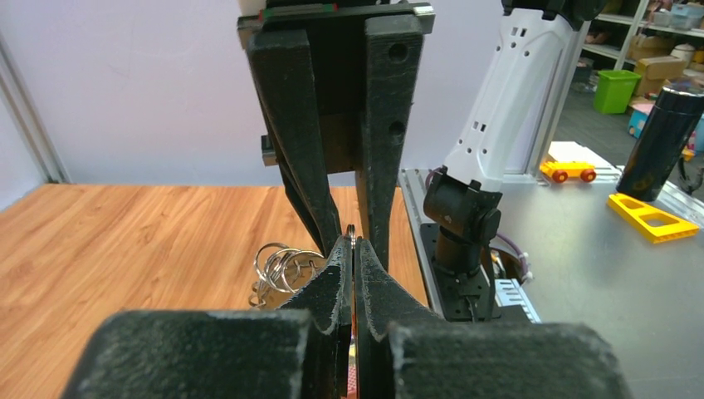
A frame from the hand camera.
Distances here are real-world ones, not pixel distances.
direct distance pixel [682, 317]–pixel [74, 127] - 41.7in
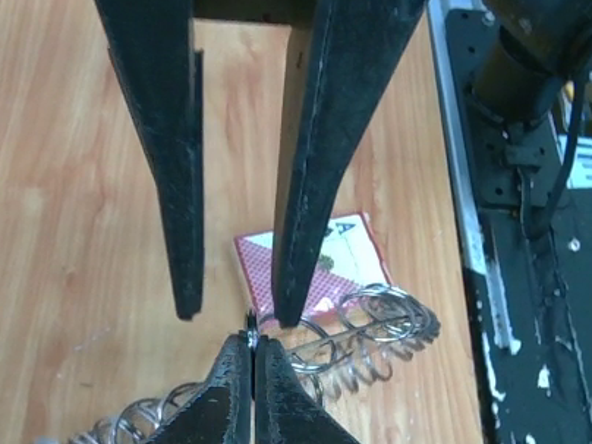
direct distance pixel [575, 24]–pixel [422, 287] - 7.3in
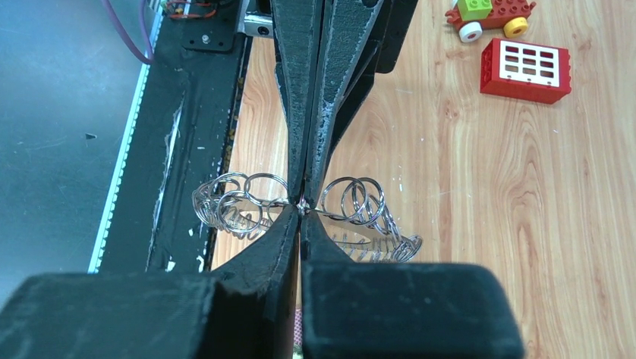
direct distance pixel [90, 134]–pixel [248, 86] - 8.2in
